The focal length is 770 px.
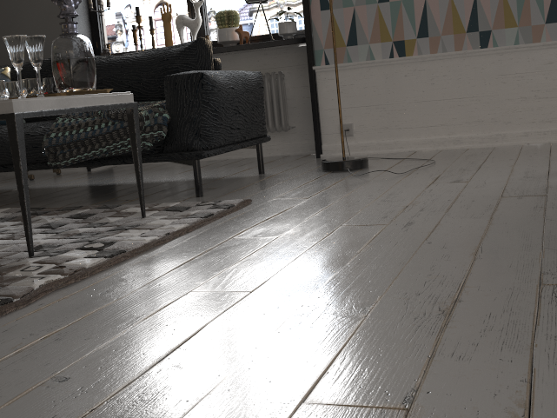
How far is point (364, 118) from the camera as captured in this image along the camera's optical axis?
4.93 m

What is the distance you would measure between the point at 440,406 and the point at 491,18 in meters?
3.90

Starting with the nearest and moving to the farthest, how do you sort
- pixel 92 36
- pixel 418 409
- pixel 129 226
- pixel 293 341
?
pixel 418 409
pixel 293 341
pixel 129 226
pixel 92 36

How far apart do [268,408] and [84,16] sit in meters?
5.03

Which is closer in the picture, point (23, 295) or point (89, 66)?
point (23, 295)

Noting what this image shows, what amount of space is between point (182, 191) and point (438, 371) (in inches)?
109

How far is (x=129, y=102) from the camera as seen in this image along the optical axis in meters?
2.91

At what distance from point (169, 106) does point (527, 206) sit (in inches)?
68.6

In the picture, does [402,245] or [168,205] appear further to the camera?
[168,205]

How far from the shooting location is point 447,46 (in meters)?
4.69

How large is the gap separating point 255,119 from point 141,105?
0.61 metres

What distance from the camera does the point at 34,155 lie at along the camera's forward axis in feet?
12.4

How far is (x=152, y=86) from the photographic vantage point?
4121mm

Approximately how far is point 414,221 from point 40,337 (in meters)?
1.32

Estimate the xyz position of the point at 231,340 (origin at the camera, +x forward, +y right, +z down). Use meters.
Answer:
(1.47, -0.09, 0.25)

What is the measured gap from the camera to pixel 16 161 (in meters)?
2.32

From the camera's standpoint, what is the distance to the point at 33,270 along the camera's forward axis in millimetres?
2124

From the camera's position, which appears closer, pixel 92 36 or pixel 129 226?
pixel 129 226

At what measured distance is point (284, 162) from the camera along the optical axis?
16.1ft

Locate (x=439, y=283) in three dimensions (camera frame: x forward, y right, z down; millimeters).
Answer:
(1714, 354, 164)

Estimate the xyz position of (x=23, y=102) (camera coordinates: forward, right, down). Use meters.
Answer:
(2.34, -0.79, -0.33)

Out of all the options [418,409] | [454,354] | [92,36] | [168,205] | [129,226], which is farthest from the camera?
[92,36]

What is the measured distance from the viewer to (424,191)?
311 centimetres
